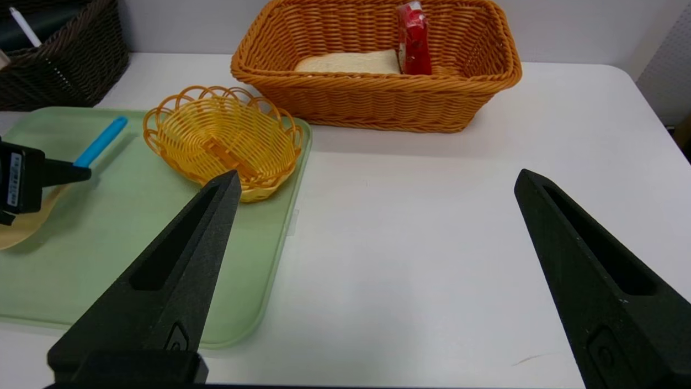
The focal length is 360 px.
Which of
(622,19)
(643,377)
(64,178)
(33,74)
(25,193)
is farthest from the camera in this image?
(622,19)

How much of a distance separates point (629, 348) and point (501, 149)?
36.0 cm

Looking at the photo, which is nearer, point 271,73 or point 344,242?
point 344,242

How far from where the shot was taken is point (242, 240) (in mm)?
330

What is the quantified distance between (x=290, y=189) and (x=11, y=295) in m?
0.25

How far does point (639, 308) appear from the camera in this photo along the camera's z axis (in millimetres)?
71

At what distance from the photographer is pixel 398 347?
0.26m

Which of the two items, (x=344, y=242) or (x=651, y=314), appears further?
(x=344, y=242)

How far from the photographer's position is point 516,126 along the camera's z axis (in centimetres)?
42.3

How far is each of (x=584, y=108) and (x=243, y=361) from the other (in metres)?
0.47

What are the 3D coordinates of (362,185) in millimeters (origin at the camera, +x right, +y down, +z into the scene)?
(18, -9, 370)

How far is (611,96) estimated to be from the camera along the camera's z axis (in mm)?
454

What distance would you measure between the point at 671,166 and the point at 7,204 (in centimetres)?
61.5

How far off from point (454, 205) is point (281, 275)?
0.18 m

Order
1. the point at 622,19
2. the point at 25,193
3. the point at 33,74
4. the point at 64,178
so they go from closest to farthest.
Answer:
the point at 25,193
the point at 64,178
the point at 33,74
the point at 622,19

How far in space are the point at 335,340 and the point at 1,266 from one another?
1.014ft

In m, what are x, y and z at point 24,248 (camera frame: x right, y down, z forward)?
(-0.299, 0.050, 0.331)

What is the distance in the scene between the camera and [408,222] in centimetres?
33.7

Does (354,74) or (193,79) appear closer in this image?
(354,74)

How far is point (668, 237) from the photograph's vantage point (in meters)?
0.32

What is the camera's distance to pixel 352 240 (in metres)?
0.33

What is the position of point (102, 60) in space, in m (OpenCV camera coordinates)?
(-0.323, -0.178, 0.476)

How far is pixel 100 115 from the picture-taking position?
0.46 meters
